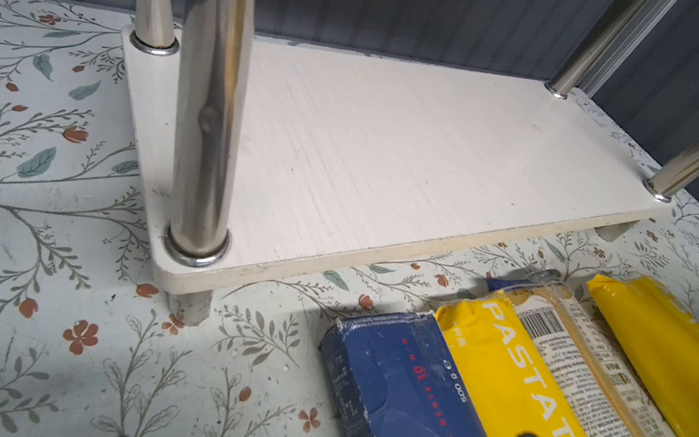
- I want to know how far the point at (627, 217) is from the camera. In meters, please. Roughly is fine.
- approximately 0.37 meters
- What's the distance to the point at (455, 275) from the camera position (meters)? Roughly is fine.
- approximately 0.33 meters
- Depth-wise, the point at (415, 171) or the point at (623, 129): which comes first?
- the point at (415, 171)
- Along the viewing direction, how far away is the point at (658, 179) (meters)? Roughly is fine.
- approximately 0.41 meters
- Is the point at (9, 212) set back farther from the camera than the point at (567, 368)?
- no
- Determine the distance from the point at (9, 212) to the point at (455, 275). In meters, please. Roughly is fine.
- approximately 0.32 meters
